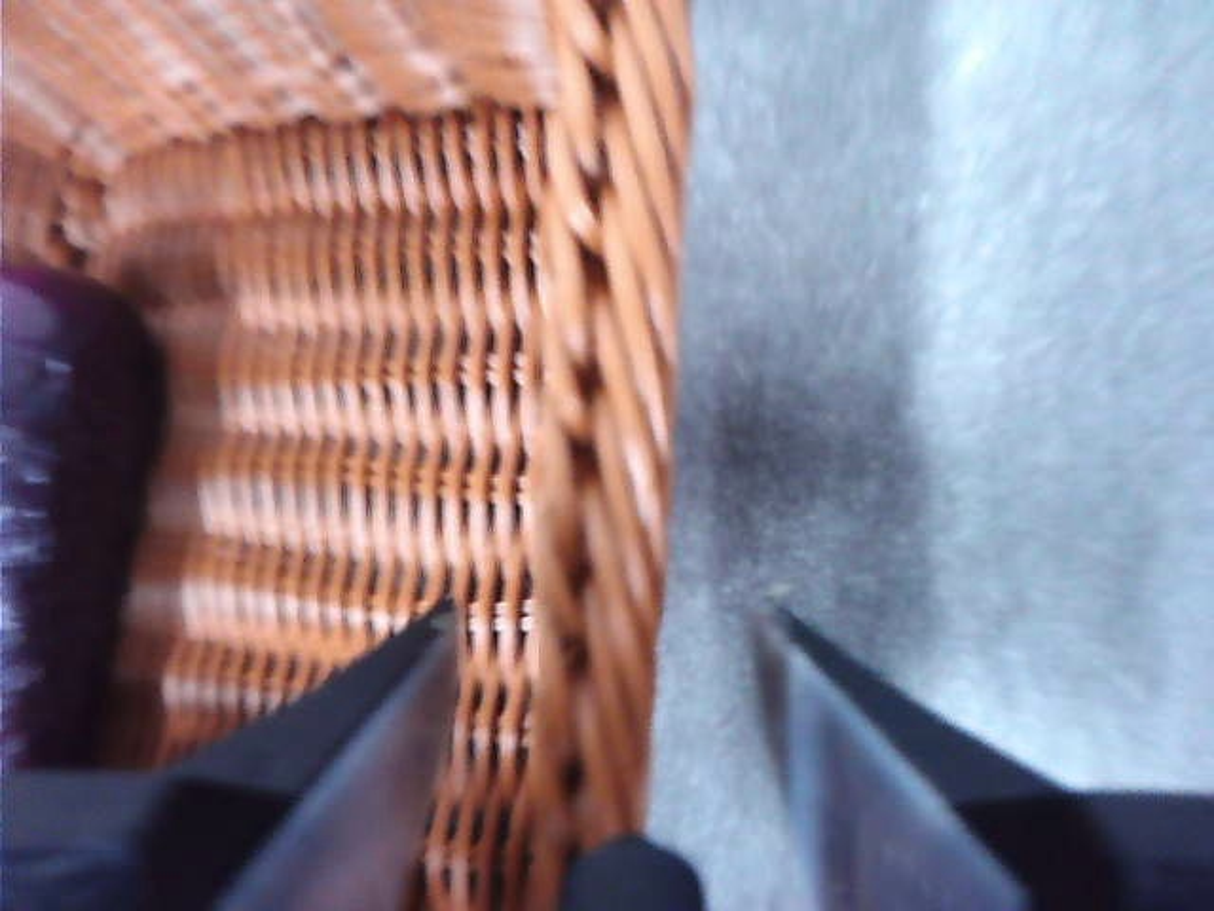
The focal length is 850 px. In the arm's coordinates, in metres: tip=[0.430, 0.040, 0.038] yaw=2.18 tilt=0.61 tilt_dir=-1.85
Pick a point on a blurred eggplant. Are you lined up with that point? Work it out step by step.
Blurred eggplant: pixel (57, 515)
Where the gripper would land if lowered straight down: (673, 606)
Error right in the image: about -0.096 m
Error up in the image: about 0.015 m
Image right, in the arm's axes = (cos(yaw), sin(yaw)) = (cos(2.18), sin(2.18)) = (-0.572, 0.820)
Image up, in the arm's axes = (-sin(yaw), cos(yaw)) = (-0.820, -0.572)
Move = error right * image right + error up * image up = -0.096 * (-0.572, 0.820) + 0.015 * (-0.820, -0.572) = (0.043, -0.087) m
Goal = tip + move = (0.430, 0.040) + (0.043, -0.087) = (0.473, -0.047) m
Distance to move = sqrt(0.043^2 + (-0.087)^2) = 0.097 m
Lined up (within 0.02 m)? 0.097 >= 0.02, so no
